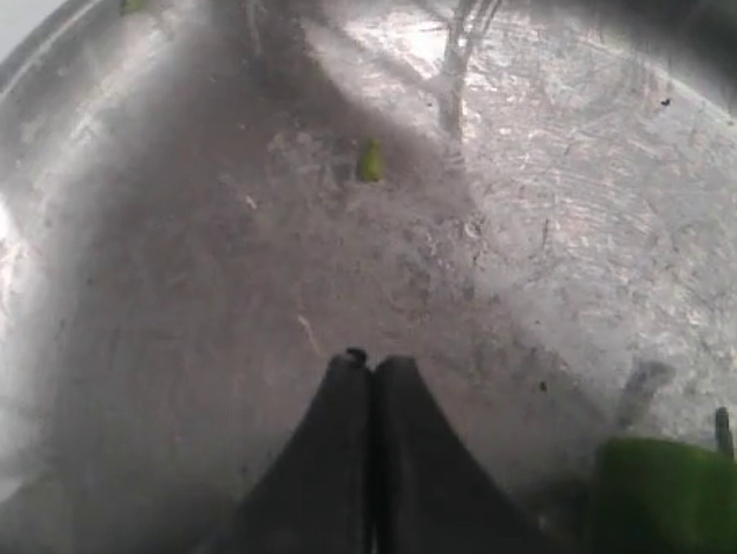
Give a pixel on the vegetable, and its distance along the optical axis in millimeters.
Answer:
(677, 507), 159 millimeters

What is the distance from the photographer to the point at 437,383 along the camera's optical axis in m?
0.17

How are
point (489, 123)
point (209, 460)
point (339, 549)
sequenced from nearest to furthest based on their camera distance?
point (339, 549), point (209, 460), point (489, 123)

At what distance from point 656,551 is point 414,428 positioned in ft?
0.28

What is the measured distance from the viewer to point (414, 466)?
0.09m

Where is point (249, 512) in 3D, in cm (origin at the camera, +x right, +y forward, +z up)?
(-1.1, 7.9, -2.2)

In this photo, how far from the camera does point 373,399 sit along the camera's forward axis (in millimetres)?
101

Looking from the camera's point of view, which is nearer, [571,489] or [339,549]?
[339,549]

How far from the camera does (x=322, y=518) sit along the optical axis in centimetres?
7.7

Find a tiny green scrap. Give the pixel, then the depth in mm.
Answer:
(371, 159), 185 mm

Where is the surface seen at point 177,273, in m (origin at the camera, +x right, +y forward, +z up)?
(-0.038, 0.160, 0.001)

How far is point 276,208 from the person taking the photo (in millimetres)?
173

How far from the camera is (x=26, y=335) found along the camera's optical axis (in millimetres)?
146

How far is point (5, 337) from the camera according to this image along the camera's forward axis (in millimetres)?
145

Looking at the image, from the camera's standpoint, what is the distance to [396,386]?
105mm

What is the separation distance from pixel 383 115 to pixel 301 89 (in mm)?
21

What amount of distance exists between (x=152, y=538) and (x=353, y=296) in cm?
5.9

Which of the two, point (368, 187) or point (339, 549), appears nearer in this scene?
point (339, 549)

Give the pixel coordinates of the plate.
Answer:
(89,335)

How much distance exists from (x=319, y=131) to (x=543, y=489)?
3.55 inches
